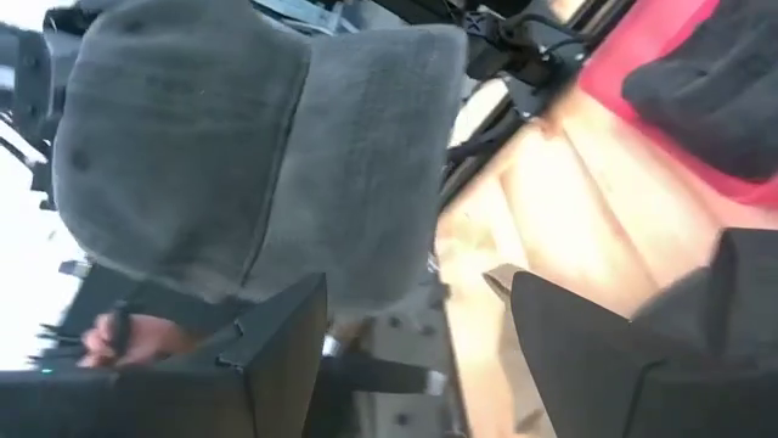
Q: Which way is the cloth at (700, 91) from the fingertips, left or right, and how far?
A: Right: 24.5 centimetres
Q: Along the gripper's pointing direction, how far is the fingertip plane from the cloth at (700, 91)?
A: 23.9 centimetres
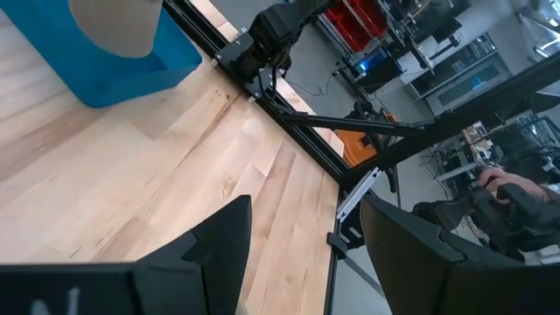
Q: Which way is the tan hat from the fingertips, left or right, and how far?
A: Left: 21.3 centimetres
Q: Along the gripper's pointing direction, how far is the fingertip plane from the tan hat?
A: 28.4 centimetres
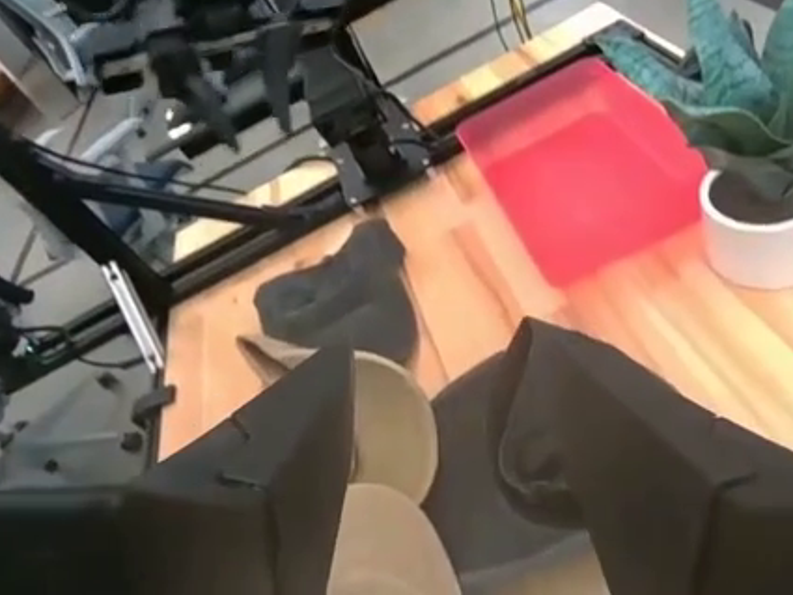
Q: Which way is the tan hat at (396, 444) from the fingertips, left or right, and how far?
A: Left: 1.6 centimetres
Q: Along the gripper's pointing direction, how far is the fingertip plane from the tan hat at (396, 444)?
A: 33.4 centimetres
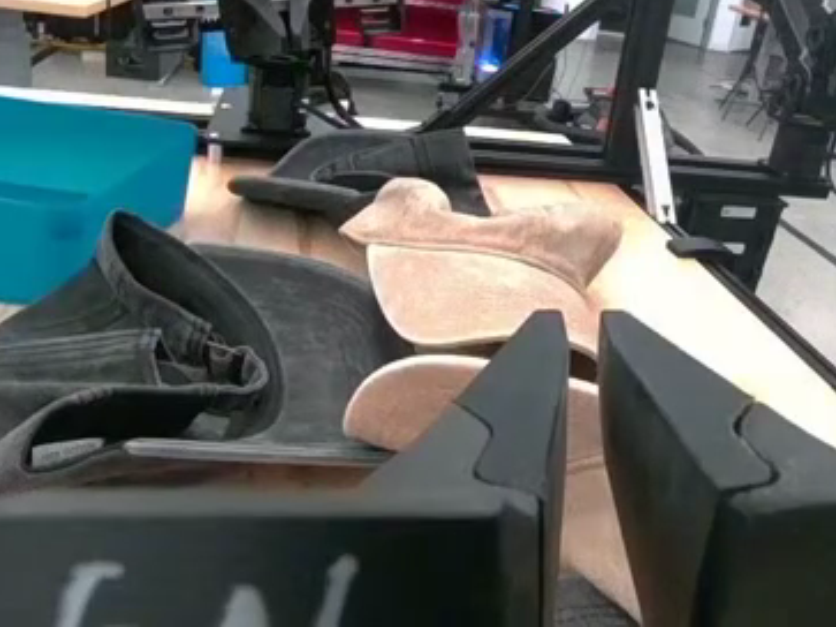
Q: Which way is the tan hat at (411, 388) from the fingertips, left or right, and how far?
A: Left: 5.3 centimetres
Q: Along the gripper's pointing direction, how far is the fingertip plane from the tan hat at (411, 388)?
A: 16.3 centimetres
